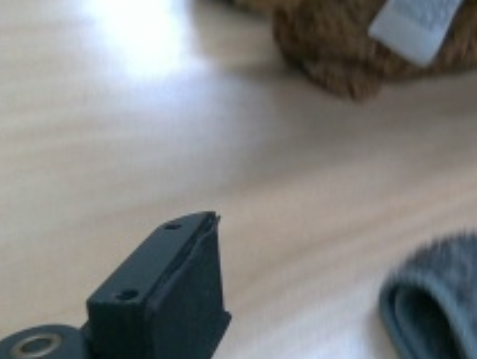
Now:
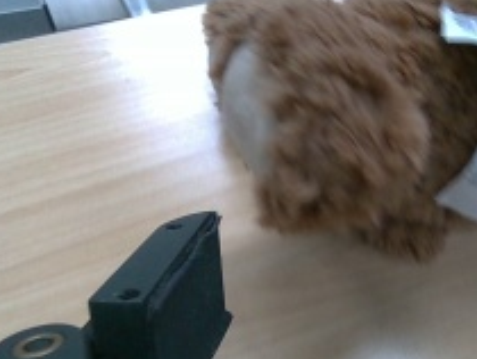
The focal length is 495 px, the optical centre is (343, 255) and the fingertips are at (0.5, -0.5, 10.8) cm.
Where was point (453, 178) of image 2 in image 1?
[382, 6]
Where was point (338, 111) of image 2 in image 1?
out of view
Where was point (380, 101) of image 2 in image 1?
out of view
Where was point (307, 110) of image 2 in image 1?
out of view
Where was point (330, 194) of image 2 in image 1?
out of view
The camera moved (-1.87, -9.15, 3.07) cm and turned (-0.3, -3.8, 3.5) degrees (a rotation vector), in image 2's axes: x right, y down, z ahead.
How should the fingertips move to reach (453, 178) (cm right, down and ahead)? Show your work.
In image 1: (382, 6)
Lens distortion: small
With the camera's turn undone = (382, 6) rotated by (0.3, 3.8, -3.5) degrees = (400, -2)
Shift in y = -2 - 178 = -180 px
Pixels from centre = -2 - 255 = -257 px
Depth = (focal length · move down - pixels from centre · move ahead) / shift = (495 · (-9.15) - (-257) · 3.07) / (-180) = (-4529.25 - (-788.99)) / (-180) = -3740.26 / (-180) = 20.8 cm
Right of the camera = (x - centre x) · depth / focal length = (453 - 343) · 20.8 / 495 = 4.6 cm
Down from the camera = (y - centre y) · depth / focal length = (178 - 255) · 20.8 / 495 = -3.2 cm
From the fingertips = (right, down, depth) - fingertips = (4.6, -3.2, 20.8) - (0.5, -0.5, 10.8) = (4.1, -2.7, 10.0) cm
Would closing now pinch that exact spot? no
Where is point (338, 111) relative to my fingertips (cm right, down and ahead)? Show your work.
In image 1: out of view, so can't triangulate
Estimated depth ≈ 15.6 cm
Right of the camera = (x - centre x) · depth / focal length = (338 - 343) · 15.6 / 495 = -0.2 cm
Down from the camera = (y - centre y) · depth / focal length = (111 - 255) · 15.6 / 495 = -4.5 cm
From the fingertips = (right, down, depth) - fingertips = (-0.2, -4.5, 15.6) - (0.5, -0.5, 10.8) = (-0.7, -4.0, 4.8) cm
Would closing now pinch that exact spot? no
